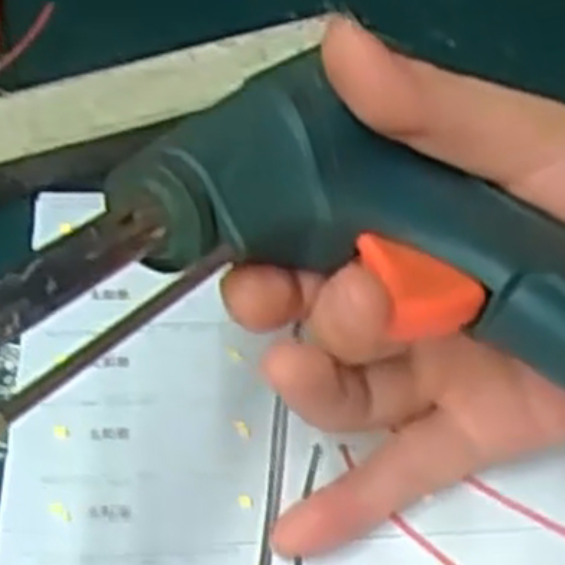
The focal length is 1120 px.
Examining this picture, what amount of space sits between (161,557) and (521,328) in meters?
0.11

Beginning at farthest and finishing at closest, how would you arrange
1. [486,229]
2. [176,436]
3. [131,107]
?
[131,107] → [176,436] → [486,229]

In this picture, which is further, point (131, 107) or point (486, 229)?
point (131, 107)

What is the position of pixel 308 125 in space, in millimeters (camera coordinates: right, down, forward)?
(6, -36, 260)

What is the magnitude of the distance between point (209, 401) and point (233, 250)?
2.94 inches

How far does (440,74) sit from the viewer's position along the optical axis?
0.877 feet

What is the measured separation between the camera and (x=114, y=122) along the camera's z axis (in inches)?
13.59

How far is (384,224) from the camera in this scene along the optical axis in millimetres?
258

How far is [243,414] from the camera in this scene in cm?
30.6

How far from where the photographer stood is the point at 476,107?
0.27m

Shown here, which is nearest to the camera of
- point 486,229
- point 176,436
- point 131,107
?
point 486,229

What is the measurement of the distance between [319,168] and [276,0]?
173 millimetres

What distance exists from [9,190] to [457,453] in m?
0.16

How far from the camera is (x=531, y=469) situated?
0.29 metres

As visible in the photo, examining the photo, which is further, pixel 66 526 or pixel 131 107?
pixel 131 107

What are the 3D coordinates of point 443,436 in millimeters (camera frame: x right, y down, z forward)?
(41, 39, 285)

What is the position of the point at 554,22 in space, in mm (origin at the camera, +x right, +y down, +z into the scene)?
(97, -92, 409)

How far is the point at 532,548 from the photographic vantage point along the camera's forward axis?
0.928 ft

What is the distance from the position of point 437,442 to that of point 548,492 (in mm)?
35

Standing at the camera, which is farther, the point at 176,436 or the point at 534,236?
the point at 176,436

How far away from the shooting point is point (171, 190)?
0.24 meters

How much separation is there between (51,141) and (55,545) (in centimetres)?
12.7

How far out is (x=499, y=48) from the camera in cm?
39.9
